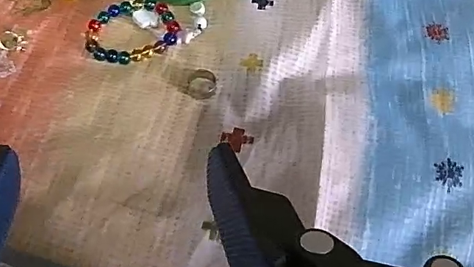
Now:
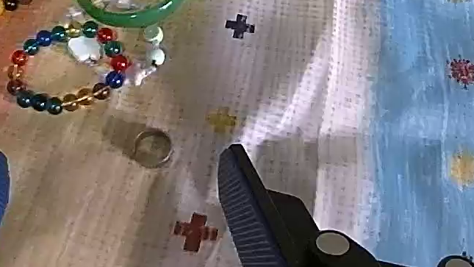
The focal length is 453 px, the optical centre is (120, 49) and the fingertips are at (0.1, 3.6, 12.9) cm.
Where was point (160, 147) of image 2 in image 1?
[207, 85]
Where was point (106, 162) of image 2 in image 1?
[165, 96]
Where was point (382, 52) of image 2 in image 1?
[371, 18]
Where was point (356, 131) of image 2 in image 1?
[354, 71]
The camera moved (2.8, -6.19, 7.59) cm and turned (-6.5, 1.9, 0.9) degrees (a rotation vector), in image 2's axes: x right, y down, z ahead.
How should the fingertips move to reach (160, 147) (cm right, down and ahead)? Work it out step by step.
Same point in image 1: (207, 85)
Lens distortion: small
Without the rotation = (207, 85) rotated by (6.5, -1.9, -0.9) degrees = (191, 32)
Parallax in y = 32 - 147 = -115 px
Pixels from centre = 32 - 49 = -17 px
Depth = (focal length * move down - pixels from centre * move ahead) / parallax = (453 * (-6.19) - (-17) * 7.59) / (-115) = (-2804.07 - (-129.03)) / (-115) = -2675.04 / (-115) = 23.3 cm
Right of the camera = (x - centre x) * depth / focal length = (160 - 120) * 23.3 / 453 = 2.1 cm
Down from the camera = (y - centre y) * depth / focal length = (147 - 49) * 23.3 / 453 = 5.0 cm
Offset = (right, down, depth) - fingertips = (2.1, 5.0, 23.3) - (0.1, 3.6, 12.9) = (2.0, 1.4, 10.4) cm
Would the fingertips close on that exact spot? no
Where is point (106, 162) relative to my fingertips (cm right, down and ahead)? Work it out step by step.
Same point in image 1: (165, 96)
Lens distortion: small
Without the rotation = (165, 96) rotated by (6.5, -1.9, -0.9) degrees = (150, 44)
Parallax in y = 44 - 162 = -118 px
Pixels from centre = 44 - 49 = -5 px
Depth = (focal length * move down - pixels from centre * move ahead) / parallax = (453 * (-6.19) - (-5) * 7.59) / (-118) = (-2804.07 - (-37.95)) / (-118) = -2766.12 / (-118) = 23.4 cm
Right of the camera ~ -0.8 cm
Down from the camera ~ 6.0 cm
Offset = (right, down, depth) - fingertips = (-0.8, 6.0, 23.4) - (0.1, 3.6, 12.9) = (-0.9, 2.4, 10.5) cm
Would the fingertips close on that exact spot? no
